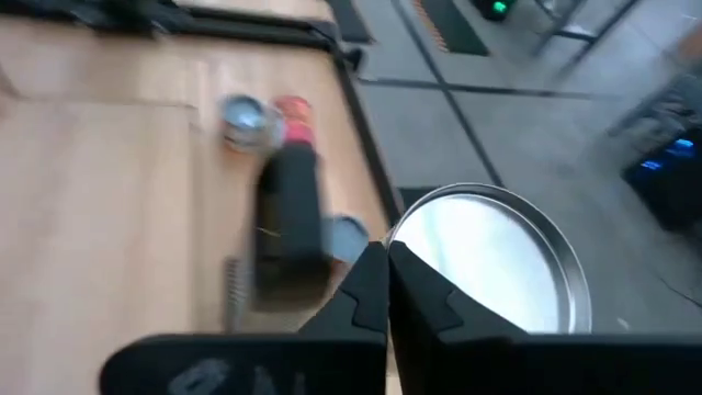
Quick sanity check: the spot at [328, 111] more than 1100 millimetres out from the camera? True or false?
false

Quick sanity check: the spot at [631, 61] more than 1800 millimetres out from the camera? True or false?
true

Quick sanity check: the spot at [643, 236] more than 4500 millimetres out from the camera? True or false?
false

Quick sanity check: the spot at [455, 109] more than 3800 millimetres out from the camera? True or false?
false

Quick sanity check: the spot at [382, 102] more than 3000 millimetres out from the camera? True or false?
false

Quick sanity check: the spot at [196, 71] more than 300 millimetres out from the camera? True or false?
true

